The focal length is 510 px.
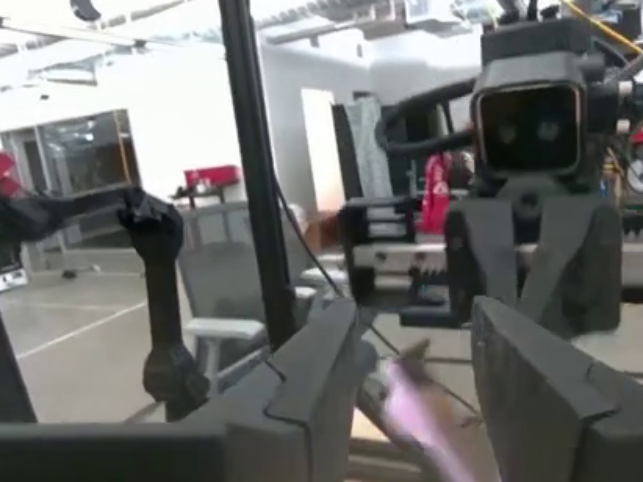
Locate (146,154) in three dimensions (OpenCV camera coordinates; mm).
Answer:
(-1904, -959, 5736)

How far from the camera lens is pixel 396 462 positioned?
75.4cm

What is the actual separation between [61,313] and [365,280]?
17.415ft

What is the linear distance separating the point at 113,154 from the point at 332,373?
6105 mm

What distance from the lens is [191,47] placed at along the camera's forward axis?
5683 mm

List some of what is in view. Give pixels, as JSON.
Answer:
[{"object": "remover", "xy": [424, 415]}]

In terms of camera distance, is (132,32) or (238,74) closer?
(238,74)

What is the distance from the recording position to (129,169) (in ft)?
18.736

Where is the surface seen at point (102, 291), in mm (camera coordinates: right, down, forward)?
(-2245, 523, 5467)

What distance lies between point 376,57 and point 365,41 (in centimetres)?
21.8

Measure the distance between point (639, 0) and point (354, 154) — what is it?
139.79 inches

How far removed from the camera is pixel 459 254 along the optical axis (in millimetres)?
217

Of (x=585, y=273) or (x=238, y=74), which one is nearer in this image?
(x=585, y=273)

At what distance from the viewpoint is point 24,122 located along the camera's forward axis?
552.8cm

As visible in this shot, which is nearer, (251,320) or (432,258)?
(432,258)

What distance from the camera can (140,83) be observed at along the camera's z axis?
18.565 ft

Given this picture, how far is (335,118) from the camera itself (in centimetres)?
584.6

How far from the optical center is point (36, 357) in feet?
12.807
